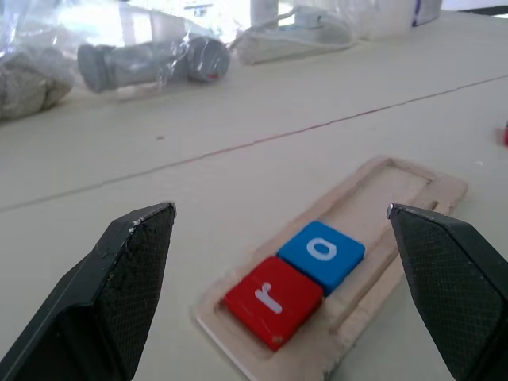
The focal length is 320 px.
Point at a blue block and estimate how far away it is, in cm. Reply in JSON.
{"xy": [321, 253], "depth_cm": 14.5}
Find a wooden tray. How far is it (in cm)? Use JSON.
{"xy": [355, 206], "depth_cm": 17.3}
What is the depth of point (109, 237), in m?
0.070
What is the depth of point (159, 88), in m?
0.337
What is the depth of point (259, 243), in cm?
15.9
